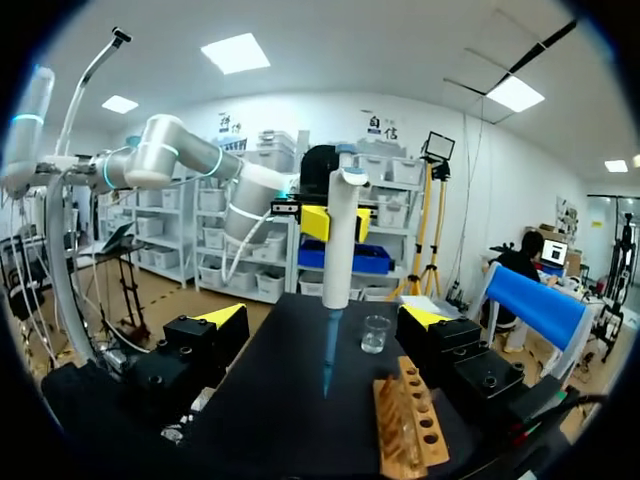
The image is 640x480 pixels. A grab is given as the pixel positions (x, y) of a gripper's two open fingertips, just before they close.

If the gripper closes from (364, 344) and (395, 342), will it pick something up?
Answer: No

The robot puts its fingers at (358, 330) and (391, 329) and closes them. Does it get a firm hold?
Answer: Yes

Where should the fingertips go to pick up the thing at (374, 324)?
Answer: [[359, 328], [392, 334]]

